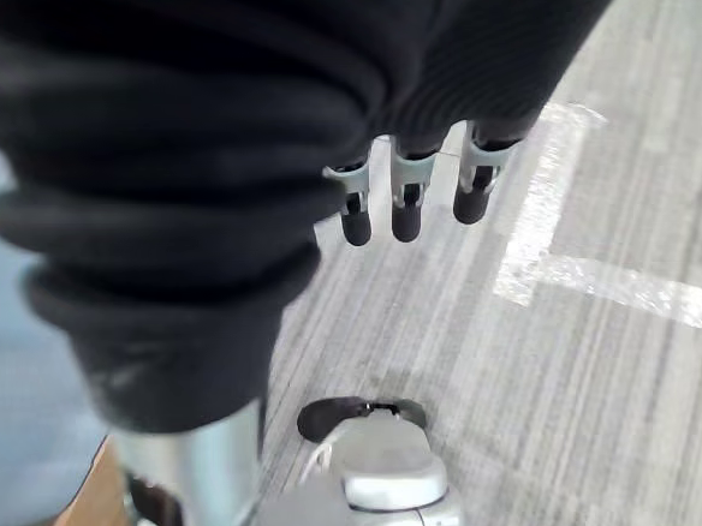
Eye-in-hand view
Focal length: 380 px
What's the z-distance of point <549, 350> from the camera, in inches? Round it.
21 inches
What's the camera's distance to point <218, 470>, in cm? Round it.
7 centimetres
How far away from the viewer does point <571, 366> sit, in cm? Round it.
52 centimetres
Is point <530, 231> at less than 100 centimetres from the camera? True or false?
true
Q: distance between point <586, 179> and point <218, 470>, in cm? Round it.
66 centimetres
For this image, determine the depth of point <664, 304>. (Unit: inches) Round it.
21 inches
